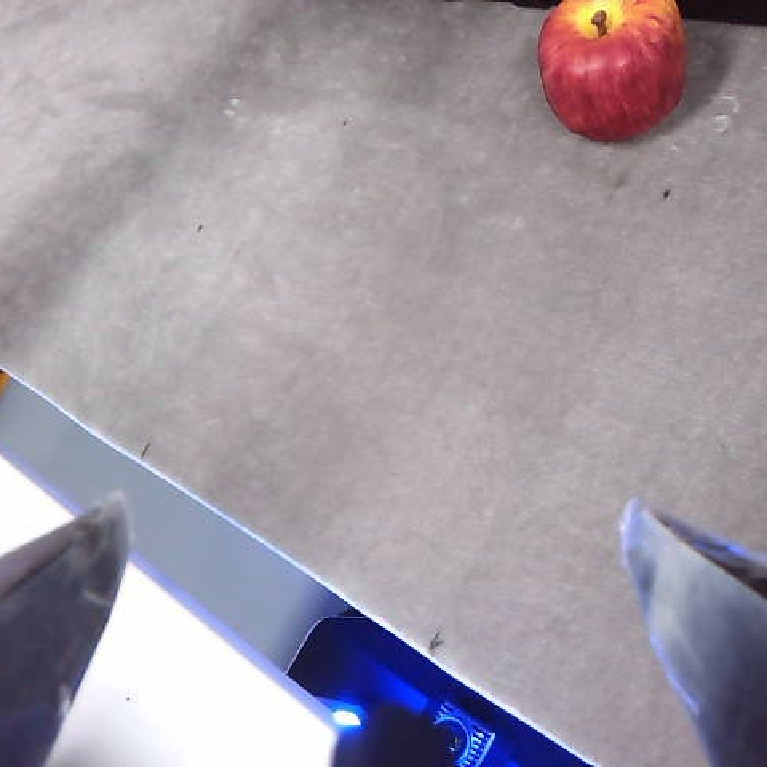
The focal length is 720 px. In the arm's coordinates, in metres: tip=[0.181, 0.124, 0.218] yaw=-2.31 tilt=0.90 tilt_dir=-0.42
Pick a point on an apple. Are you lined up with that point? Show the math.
Apple: pixel (612, 55)
Spot straight below the gripper: (555, 650)
Gap right in the image ~ 0.062 m
Gap up in the image ~ 0.248 m
Image right, in the arm's axes = (cos(yaw), sin(yaw)) = (cos(-2.31), sin(-2.31)) = (-0.674, -0.739)
Image up, in the arm's axes = (-sin(yaw), cos(yaw)) = (0.739, -0.674)
Move = gap right * image right + gap up * image up = 0.062 * (-0.674, -0.739) + 0.248 * (0.739, -0.674) = (0.141, -0.213) m
Target = tip + move = (0.181, 0.124) + (0.141, -0.213) = (0.322, -0.089) m
Length of the move = sqrt(0.141**2 + (-0.213)**2) = 0.255 m
Lined up (within 0.02 m)? 0.255 >= 0.02, so no
